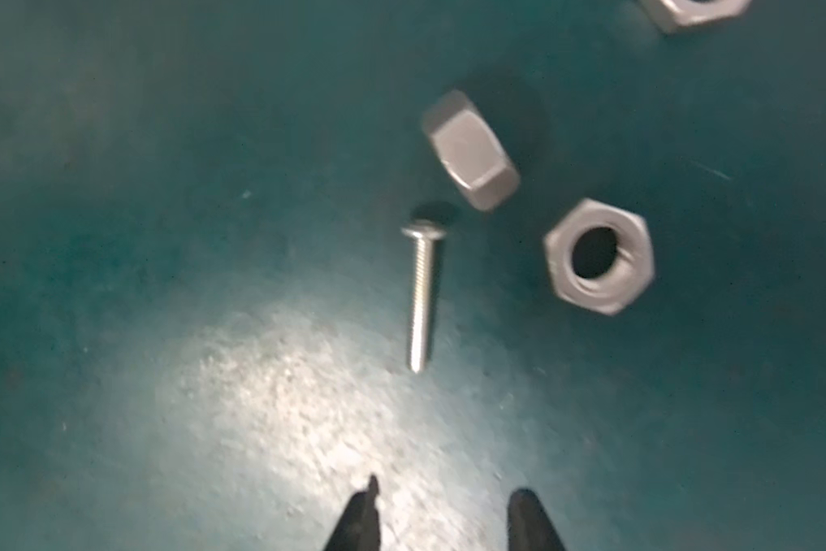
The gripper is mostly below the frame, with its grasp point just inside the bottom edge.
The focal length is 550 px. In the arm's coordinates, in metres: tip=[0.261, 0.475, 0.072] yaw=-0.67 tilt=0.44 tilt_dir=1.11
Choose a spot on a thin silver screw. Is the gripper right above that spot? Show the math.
Thin silver screw: pixel (428, 232)
Where the gripper would land: (446, 402)
Error right in the picture ≈ -0.004 m
Error up in the picture ≈ 0.043 m
Picture right, in the arm's axes = (cos(yaw), sin(yaw)) = (cos(-0.67), sin(-0.67)) = (0.784, -0.621)
Picture up, in the arm's axes = (-sin(yaw), cos(yaw)) = (0.621, 0.784)
Move = error right × picture right + error up × picture up = -0.004 × (0.784, -0.621) + 0.043 × (0.621, 0.784) = (0.024, 0.036) m
Target = tip + move = (0.261, 0.475) + (0.024, 0.036) = (0.285, 0.511) m
Distance to move = √(0.024² + 0.036²) = 0.043 m
Lined up (within 0.02 m)? 0.043 ≥ 0.02, so no
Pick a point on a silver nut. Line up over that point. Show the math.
Silver nut: pixel (607, 293)
Where the gripper would land: (446, 402)
Error right in the picture ≈ 0.040 m
Error up in the picture ≈ 0.030 m
Picture right, in the arm's axes = (cos(yaw), sin(yaw)) = (cos(-0.67), sin(-0.67)) = (0.784, -0.621)
Picture up, in the arm's axes = (-sin(yaw), cos(yaw)) = (0.621, 0.784)
Move = error right × picture right + error up × picture up = 0.040 × (0.784, -0.621) + 0.030 × (0.621, 0.784) = (0.050, -0.001) m
Target = tip + move = (0.261, 0.475) + (0.050, -0.001) = (0.311, 0.474) m
Distance to move = √(0.050² + (-0.001)²) = 0.050 m
Lined up before moving (within 0.02 m)? 0.050 ≥ 0.02, so no
